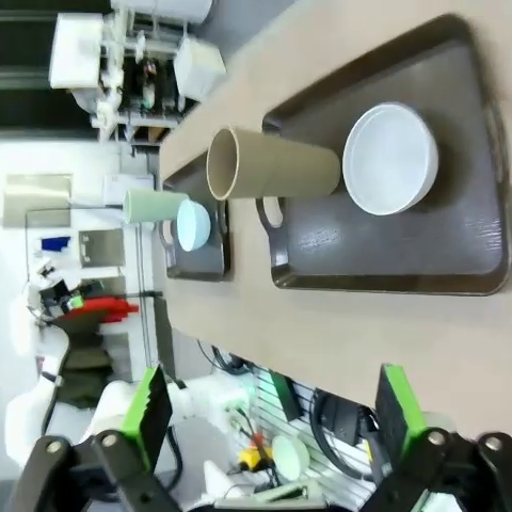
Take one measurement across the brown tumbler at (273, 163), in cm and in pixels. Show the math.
Actual size ≈ 7.7 cm
Edges: (273, 134), (273, 196)
Size in pixels = 196 - 134 = 62 px
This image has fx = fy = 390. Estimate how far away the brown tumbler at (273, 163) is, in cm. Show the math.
Distance = focal length · actual size / size in pixels = 390 · 7.7 / 62 = 48.4 cm
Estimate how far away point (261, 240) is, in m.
0.696
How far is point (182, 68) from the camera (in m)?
2.610
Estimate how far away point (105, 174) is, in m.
4.278
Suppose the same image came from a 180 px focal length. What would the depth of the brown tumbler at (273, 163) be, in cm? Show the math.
Distance = focal length · actual size / size in pixels = 180 · 7.7 / 62 = 22.4 cm
